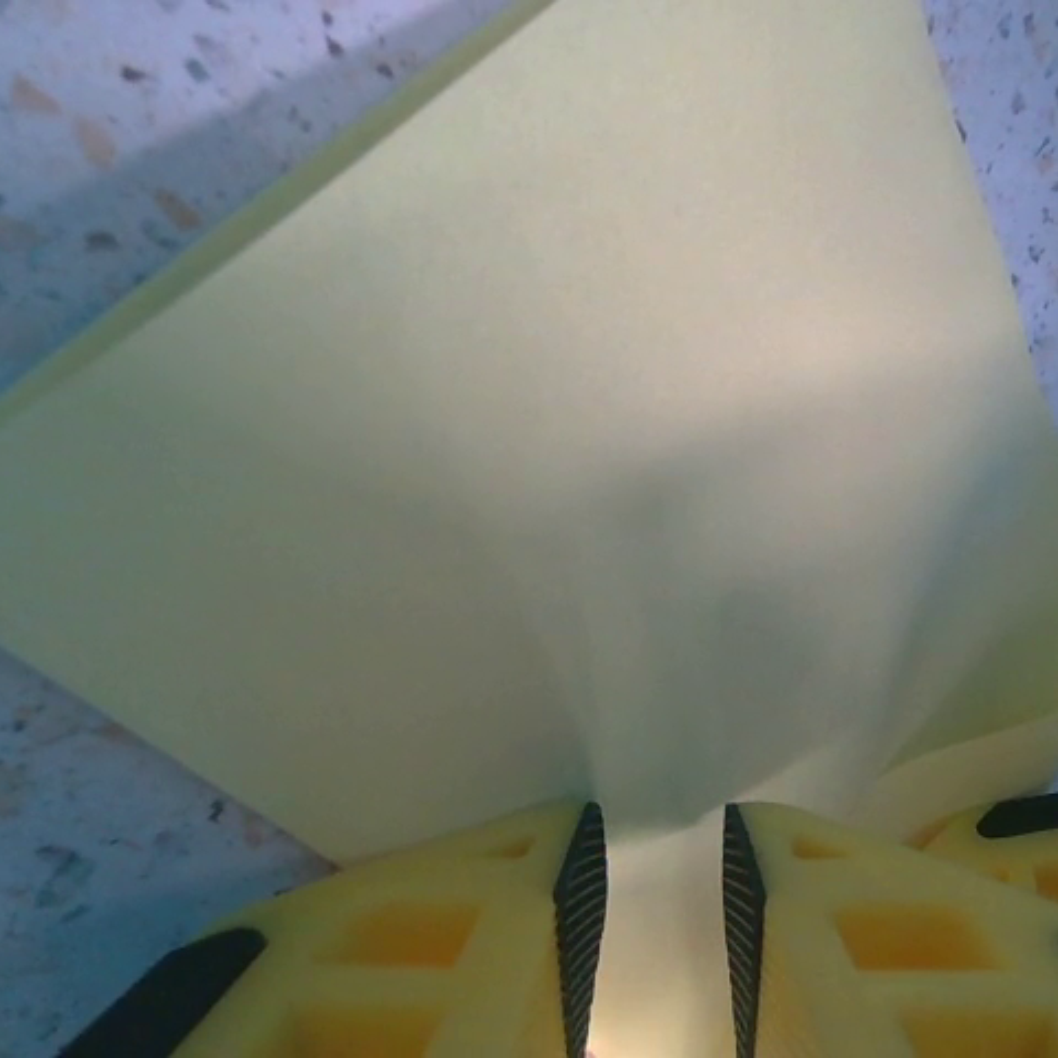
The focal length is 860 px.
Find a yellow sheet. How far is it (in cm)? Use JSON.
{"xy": [587, 441], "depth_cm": 7.9}
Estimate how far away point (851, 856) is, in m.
0.075
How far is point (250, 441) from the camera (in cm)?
6.4
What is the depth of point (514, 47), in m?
0.067
